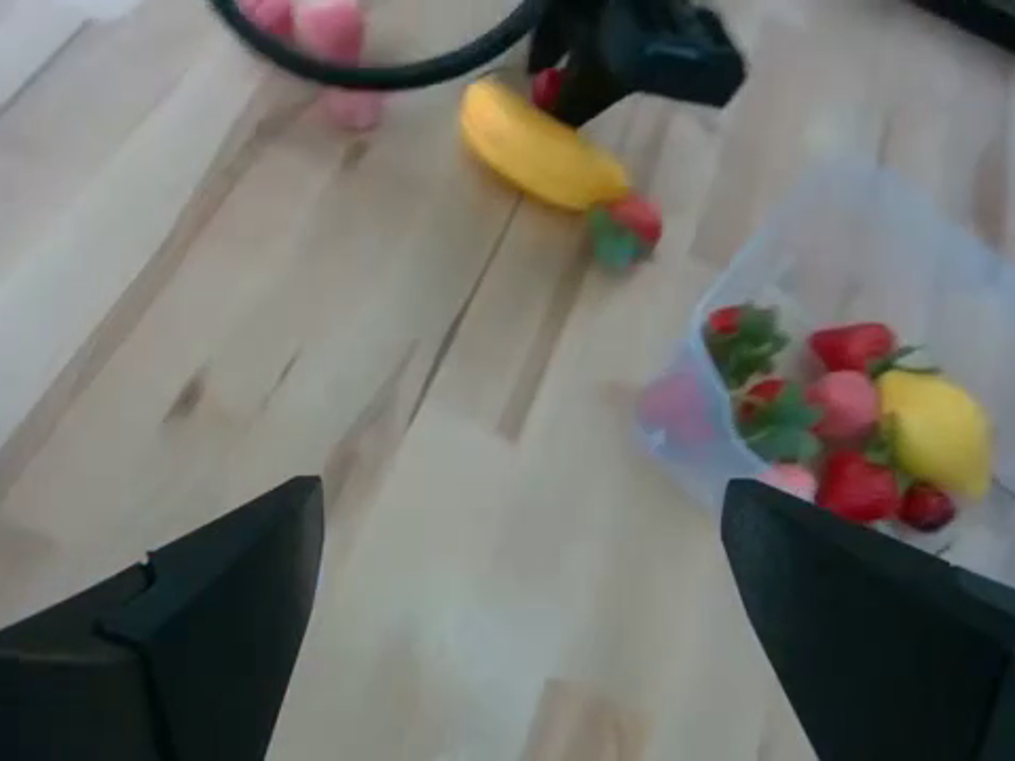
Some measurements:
(1) Looking at the picture, what's the actual width of the small yellow banana at (536, 151)?
Solution: 3.5cm
(2) What's the length of the vector from the strawberry at (851, 347) to the small yellow banana at (536, 151)?
Solution: 17.2cm
(3) longest dimension the small yellow banana at (536, 151)
Solution: 8.5cm
